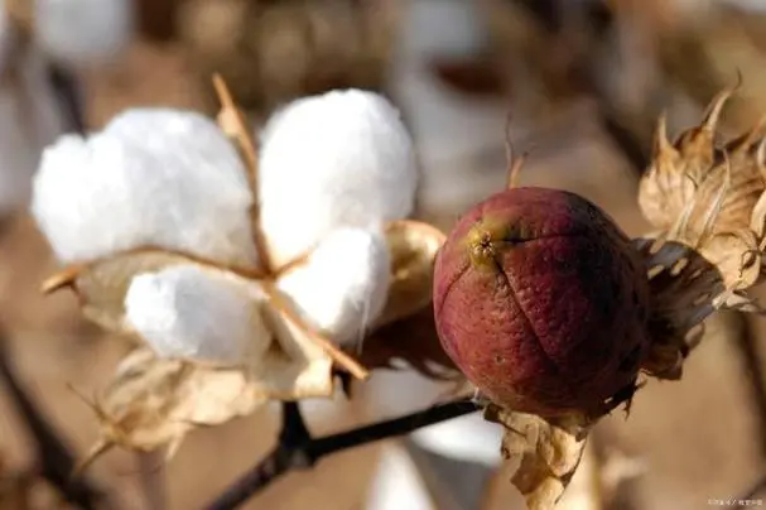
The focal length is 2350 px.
Length of the fluffy white cotton @ (145,191) (longest side)? (in centimetres) Roughly 3.9 cm.
Is the cotton seed pod @ (543,302) small enough across to fit a 2 cm opening? Yes or no? No.
The cotton seed pod @ (543,302) and the brown dried sepal @ (198,395): distance? (in centimetres) Roughly 8.4 cm.
